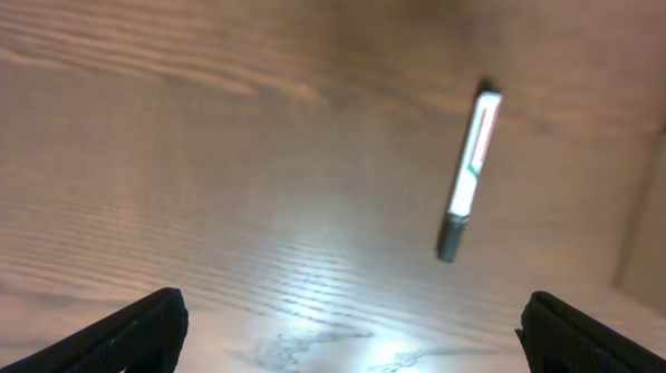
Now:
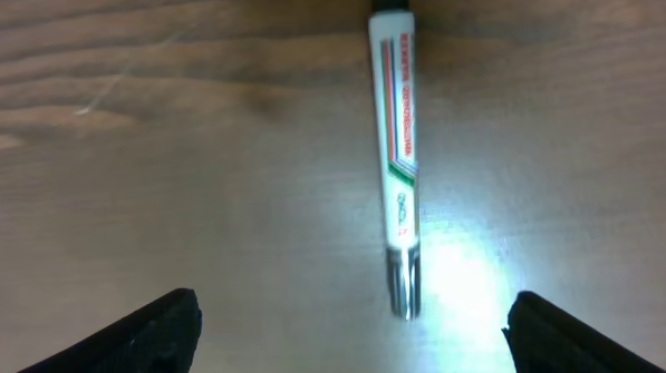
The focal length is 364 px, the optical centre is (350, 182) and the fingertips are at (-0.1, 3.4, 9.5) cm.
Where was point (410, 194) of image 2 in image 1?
[473, 182]
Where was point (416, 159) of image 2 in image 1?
[482, 165]
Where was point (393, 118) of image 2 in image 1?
[478, 142]
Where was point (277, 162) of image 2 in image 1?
[402, 149]
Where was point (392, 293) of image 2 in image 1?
[441, 242]
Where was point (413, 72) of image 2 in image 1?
[491, 126]
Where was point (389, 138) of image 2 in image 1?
[473, 151]
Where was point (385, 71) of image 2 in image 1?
[479, 122]
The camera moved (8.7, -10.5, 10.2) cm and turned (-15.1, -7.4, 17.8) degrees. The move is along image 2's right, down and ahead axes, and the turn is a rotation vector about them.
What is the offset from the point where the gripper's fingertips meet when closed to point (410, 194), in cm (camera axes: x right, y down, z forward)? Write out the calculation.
In image 1: (473, 182)
Lens distortion: small
With the camera's turn undone = (473, 182) rotated by (15.1, 7.4, -17.8) degrees = (513, 32)
Shift in y = 32 - 194 = -162 px
Pixels from centre = 32 - 182 = -150 px
Depth = (focal length * move down - pixels from centre * move ahead) / shift = (364 * (-10.5) - (-150) * 10.2) / (-162) = (-3822 - (-1530)) / (-162) = -2292 / (-162) = 14.1 cm
Right of the camera = (x - centre x) * depth / focal length = (410 - 350) * 14.1 / 364 = 2.3 cm
Down from the camera = (y - centre y) * depth / focal length = (194 - 182) * 14.1 / 364 = 0.5 cm
Offset = (right, down, depth) - fingertips = (2.3, 0.5, 14.1) - (-0.1, 3.4, 9.5) = (2.4, -2.9, 4.6) cm
Would closing now pinch that exact spot? no
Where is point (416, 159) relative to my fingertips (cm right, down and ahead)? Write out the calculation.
In image 1: (482, 165)
Lens distortion: small
With the camera's turn undone = (482, 165) rotated by (15.1, 7.4, -17.8) degrees = (519, 9)
Shift in y = 9 - 159 = -150 px
Pixels from centre = 9 - 182 = -173 px
Depth = (focal length * move down - pixels from centre * move ahead) / shift = (364 * (-10.5) - (-173) * 10.2) / (-150) = (-3822 - (-1764.6)) / (-150) = -2057.4 / (-150) = 13.7 cm
Right of the camera = (x - centre x) * depth / focal length = (416 - 350) * 13.7 / 364 = 2.5 cm
Down from the camera = (y - centre y) * depth / focal length = (159 - 182) * 13.7 / 364 = -0.9 cm
Offset = (right, down, depth) - fingertips = (2.5, -0.9, 13.7) - (-0.1, 3.4, 9.5) = (2.6, -4.3, 4.2) cm
Would closing now pinch that exact spot? no
